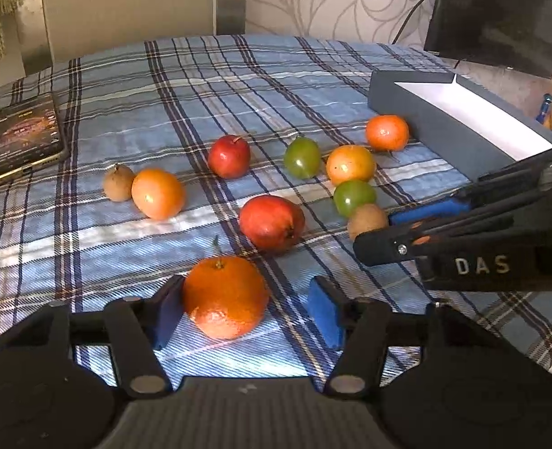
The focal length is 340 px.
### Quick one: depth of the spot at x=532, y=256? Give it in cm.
7.7 centimeters

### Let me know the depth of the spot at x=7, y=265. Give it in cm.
15.9 centimeters

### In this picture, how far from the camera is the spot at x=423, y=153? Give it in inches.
11.7 inches

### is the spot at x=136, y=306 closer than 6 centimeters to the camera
No

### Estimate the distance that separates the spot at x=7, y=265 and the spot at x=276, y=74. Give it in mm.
367 millimeters

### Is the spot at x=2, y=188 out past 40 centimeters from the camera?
No

